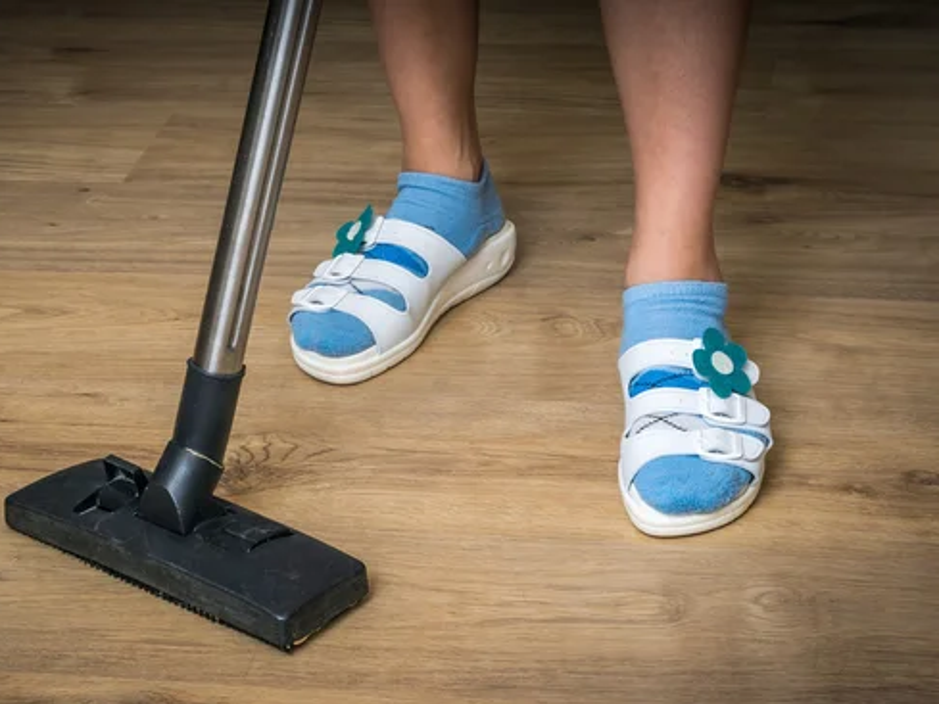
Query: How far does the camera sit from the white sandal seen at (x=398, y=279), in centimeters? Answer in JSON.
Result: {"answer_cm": 205.1}
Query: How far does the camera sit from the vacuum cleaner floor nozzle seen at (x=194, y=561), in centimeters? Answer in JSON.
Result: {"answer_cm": 174.5}
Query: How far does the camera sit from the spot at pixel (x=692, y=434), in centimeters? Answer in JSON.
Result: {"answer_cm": 183.7}
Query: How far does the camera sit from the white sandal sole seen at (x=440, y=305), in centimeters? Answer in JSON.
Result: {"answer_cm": 209.9}
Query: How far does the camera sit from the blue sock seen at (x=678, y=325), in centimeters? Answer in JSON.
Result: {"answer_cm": 189.9}
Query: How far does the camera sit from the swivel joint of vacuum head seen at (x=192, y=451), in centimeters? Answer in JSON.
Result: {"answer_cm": 176.6}
